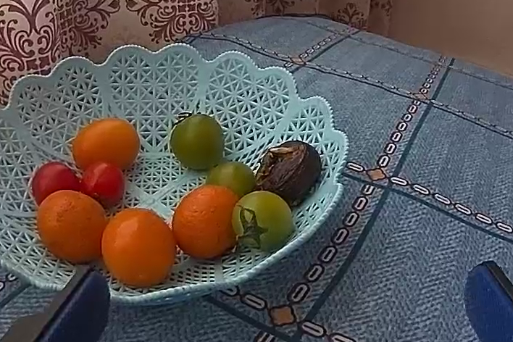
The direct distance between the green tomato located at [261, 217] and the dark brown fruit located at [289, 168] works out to 3.9 cm.
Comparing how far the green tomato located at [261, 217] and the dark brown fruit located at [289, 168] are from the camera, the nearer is the green tomato.
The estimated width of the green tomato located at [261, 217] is 2.8 cm.
